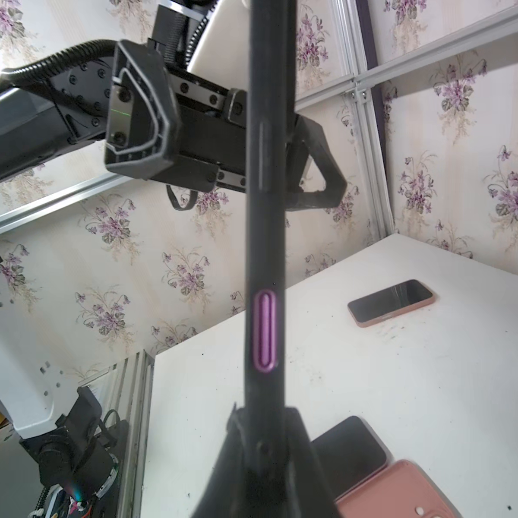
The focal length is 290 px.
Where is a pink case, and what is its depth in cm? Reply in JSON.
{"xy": [390, 301], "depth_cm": 56.4}
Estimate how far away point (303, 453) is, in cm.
6.7
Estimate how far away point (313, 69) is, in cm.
69.0
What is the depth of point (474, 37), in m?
0.433
